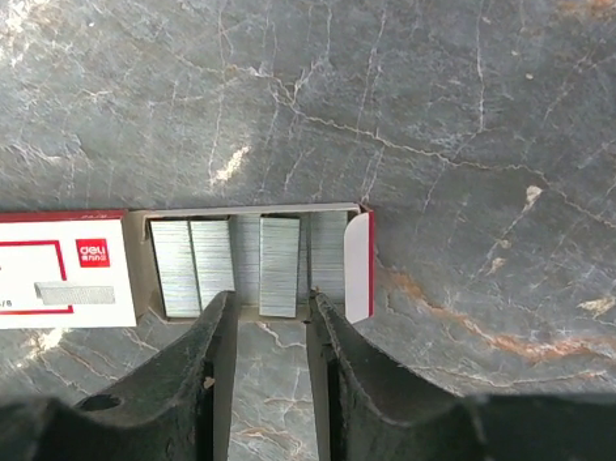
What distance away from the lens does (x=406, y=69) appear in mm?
147

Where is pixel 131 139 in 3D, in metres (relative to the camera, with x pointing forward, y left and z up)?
(0.157, 0.055, 0.029)

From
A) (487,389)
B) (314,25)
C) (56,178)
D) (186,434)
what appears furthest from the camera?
(487,389)

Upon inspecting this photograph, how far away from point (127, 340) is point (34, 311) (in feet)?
0.119

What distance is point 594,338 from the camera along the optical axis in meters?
0.181

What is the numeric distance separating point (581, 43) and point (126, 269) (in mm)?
148

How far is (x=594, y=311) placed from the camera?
0.176 metres

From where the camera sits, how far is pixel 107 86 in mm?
151

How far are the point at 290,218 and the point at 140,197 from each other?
1.98 inches

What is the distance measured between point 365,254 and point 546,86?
6.9 centimetres

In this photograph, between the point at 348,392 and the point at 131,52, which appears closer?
the point at 348,392

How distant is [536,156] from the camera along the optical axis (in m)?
0.155

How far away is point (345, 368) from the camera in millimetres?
91

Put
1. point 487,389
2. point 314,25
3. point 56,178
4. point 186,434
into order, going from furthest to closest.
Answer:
point 487,389 > point 56,178 > point 314,25 > point 186,434

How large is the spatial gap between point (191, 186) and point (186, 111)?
2.4 centimetres

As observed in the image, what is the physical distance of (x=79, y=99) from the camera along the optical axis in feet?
0.502

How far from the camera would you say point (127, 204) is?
0.167 metres

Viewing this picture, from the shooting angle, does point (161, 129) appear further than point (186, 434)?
Yes

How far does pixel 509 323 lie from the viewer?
17.9 cm

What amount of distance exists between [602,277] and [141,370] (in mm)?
150

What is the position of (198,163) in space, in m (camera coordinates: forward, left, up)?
(0.160, 0.035, 0.021)

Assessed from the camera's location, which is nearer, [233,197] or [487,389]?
[233,197]

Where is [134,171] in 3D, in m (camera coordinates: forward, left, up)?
(0.162, 0.056, 0.019)
